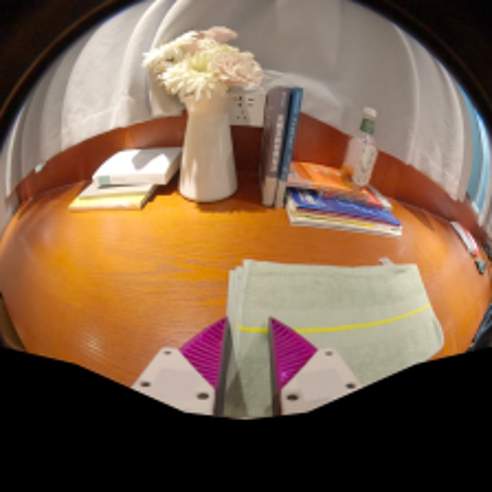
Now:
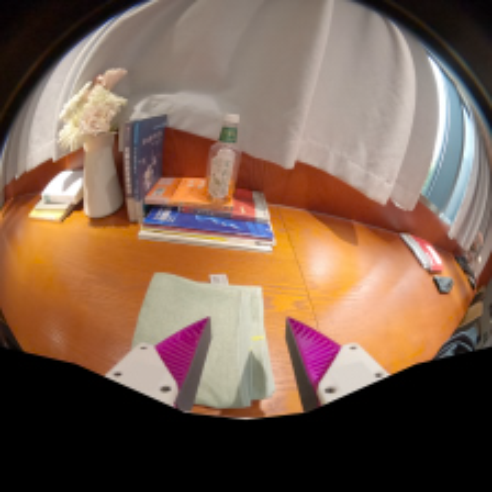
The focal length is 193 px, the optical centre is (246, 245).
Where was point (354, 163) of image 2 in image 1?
[434, 162]
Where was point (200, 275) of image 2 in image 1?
[373, 260]
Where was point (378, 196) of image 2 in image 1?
[451, 191]
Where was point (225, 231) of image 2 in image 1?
[370, 217]
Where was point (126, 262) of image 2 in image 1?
[296, 253]
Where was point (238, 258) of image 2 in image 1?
[385, 242]
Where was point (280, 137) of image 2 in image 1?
[401, 136]
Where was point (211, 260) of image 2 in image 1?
[371, 245]
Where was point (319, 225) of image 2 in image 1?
[409, 213]
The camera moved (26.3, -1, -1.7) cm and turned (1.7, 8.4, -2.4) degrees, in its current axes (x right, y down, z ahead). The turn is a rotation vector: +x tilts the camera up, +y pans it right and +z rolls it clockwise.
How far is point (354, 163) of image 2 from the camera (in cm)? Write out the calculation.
Same point in image 1: (434, 162)
Lens distortion: too large to triangulate
Depth ~ 41.5 cm
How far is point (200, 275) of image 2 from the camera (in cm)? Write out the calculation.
Same point in image 1: (373, 260)
Lens distortion: too large to triangulate
Depth ~ 33.5 cm
